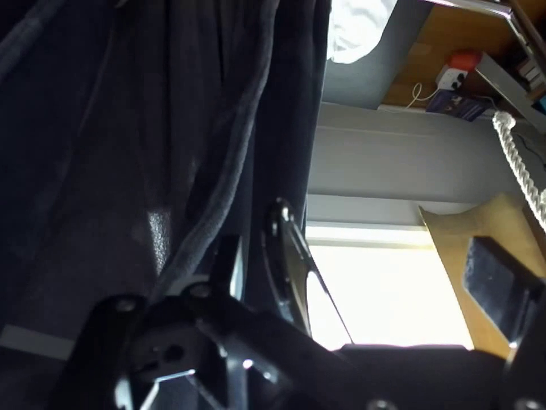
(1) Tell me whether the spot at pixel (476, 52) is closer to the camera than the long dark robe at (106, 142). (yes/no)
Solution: no
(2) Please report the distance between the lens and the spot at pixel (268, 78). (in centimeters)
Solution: roughly 44.3 centimeters
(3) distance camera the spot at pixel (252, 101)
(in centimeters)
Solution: roughly 34.5 centimeters
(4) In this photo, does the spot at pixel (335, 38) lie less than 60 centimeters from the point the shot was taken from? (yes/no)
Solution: no
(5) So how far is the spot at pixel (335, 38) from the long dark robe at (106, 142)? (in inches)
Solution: roughly 31.9 inches
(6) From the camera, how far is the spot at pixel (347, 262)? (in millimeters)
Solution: roughly 1275 millimeters
